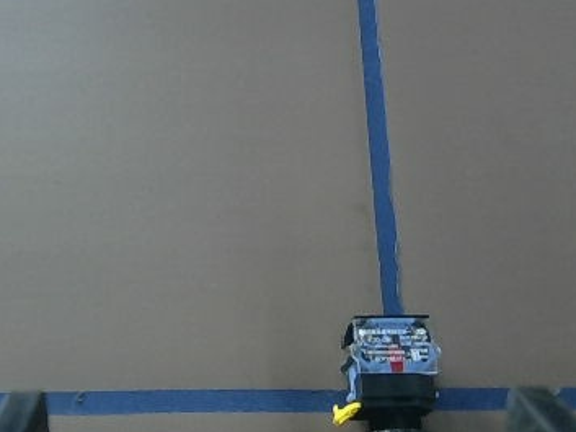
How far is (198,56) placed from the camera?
0.393 meters

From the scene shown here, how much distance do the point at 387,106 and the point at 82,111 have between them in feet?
0.503

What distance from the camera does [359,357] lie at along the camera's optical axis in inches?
12.25

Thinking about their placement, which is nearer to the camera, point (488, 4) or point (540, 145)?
point (540, 145)

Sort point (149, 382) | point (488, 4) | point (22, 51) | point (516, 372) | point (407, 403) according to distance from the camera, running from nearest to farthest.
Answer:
point (407, 403), point (149, 382), point (516, 372), point (22, 51), point (488, 4)

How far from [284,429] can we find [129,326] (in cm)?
8.1

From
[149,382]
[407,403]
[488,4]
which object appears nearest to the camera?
[407,403]

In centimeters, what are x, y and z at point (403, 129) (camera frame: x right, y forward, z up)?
(5.7, 38.9, 4.3)

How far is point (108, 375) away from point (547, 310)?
20.0cm

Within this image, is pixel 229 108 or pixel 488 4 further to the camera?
pixel 488 4

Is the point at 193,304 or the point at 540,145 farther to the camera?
the point at 540,145

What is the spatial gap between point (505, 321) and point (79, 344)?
19.2cm

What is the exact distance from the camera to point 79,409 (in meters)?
0.317

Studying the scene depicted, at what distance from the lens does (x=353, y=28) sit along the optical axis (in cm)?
41.0

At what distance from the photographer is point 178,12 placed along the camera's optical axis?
40.3 centimetres

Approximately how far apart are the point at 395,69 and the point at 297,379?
0.170 m

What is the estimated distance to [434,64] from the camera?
1.333 ft

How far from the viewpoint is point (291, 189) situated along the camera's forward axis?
1.211ft

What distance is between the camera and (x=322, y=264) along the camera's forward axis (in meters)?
0.356

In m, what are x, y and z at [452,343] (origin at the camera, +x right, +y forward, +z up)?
(0.073, 0.349, -0.057)

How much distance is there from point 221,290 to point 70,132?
0.109 meters

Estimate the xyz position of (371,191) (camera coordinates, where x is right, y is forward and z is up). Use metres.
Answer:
(0.040, 0.373, 0.012)

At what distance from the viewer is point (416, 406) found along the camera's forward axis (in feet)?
1.004
